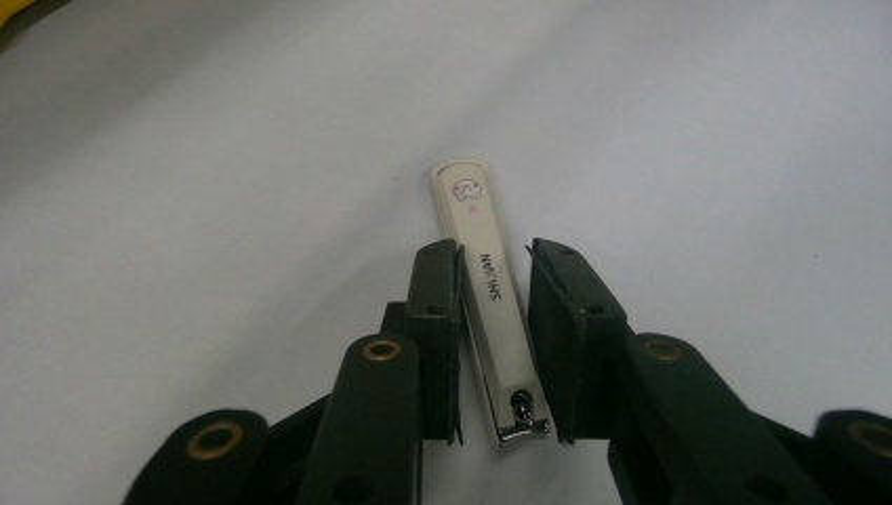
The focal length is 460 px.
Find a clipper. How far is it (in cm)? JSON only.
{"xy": [516, 407], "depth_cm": 8.6}
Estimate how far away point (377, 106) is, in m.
0.135
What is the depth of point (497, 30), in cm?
14.7
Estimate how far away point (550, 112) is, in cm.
13.5
